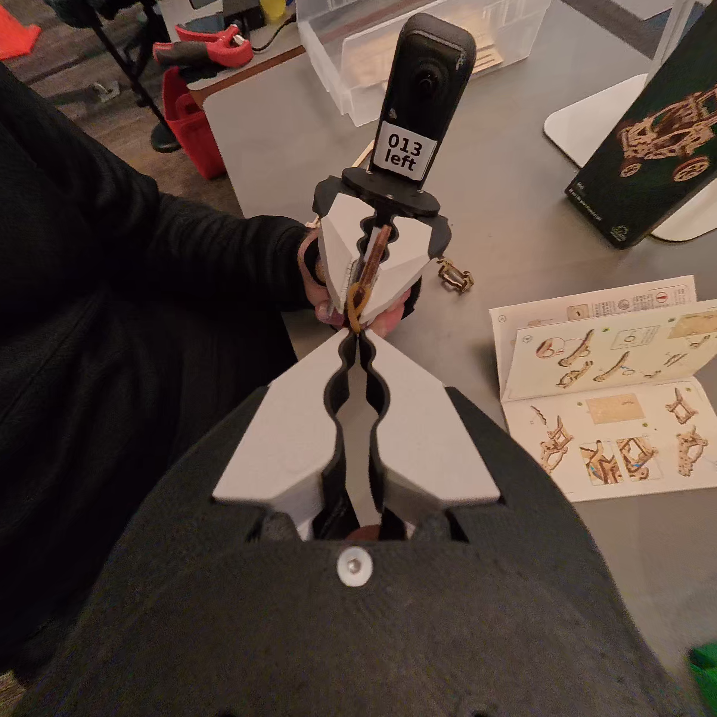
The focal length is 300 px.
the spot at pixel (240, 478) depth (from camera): 7 cm
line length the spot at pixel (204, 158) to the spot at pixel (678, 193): 163 cm
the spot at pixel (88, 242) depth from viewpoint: 25 cm
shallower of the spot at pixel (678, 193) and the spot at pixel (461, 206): the spot at pixel (678, 193)
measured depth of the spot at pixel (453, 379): 29 cm
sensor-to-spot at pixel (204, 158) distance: 134 cm
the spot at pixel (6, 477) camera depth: 17 cm
